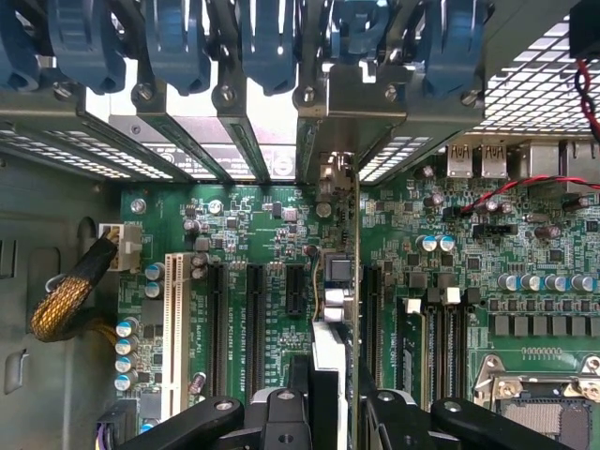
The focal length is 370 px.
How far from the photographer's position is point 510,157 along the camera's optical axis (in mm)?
191

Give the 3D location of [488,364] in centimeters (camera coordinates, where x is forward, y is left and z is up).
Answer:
(20.0, -10.4, -7.4)

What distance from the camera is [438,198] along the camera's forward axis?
7.83 inches

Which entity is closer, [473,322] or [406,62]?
[406,62]

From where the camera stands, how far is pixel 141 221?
200mm

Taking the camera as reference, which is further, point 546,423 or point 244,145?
point 546,423

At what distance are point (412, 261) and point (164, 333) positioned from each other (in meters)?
0.136

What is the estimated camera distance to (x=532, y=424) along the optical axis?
19.7 centimetres

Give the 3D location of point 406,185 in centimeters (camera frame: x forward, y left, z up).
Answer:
(20.4, -5.9, 2.4)

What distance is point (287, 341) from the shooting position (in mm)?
200

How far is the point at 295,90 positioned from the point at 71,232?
0.137 m

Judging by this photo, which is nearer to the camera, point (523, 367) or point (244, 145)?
point (244, 145)

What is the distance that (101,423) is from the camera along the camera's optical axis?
0.174 meters

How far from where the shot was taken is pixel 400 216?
203mm

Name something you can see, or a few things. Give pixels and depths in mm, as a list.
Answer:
- gpu (333, 319): 141 mm
- motherboard (526, 234): 203 mm

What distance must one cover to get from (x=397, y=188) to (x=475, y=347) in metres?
0.097

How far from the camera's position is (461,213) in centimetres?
19.3

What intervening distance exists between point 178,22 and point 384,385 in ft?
0.626
